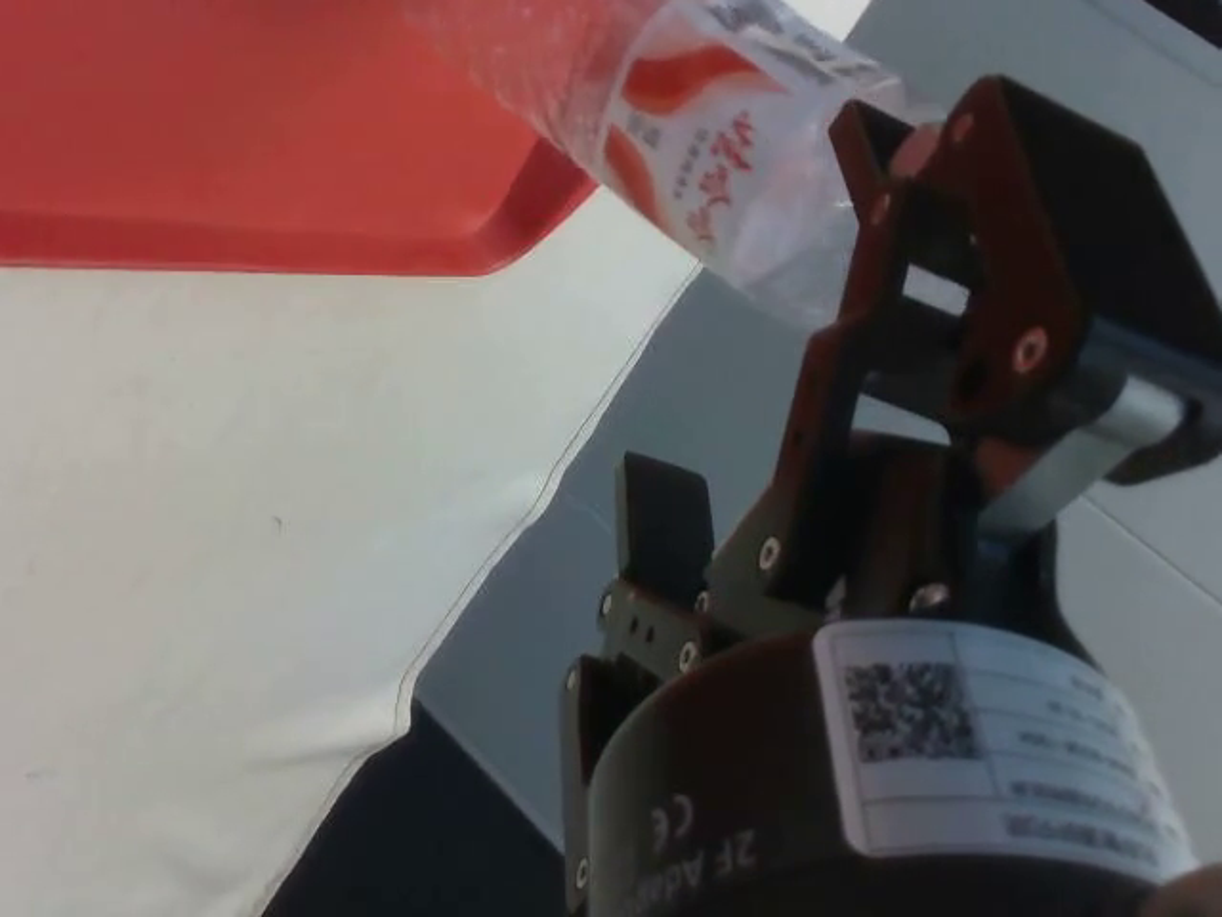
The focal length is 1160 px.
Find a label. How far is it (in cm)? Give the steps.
Pixel: (722, 77)
Opposite edges: (641, 33), (778, 156)
Size in pixels = √((778 − 641)² + (156 − 33)²) = 184 px
Real size ≈ 4.8 cm
Distance from the camera = focal length × real size ÷ size in pixels = 1160 × 4.8 ÷ 184 = 30.3 cm
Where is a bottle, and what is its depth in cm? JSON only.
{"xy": [697, 106], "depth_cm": 28.5}
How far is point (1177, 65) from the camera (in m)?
1.11
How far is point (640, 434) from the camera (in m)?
1.35
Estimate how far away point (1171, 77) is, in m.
1.11
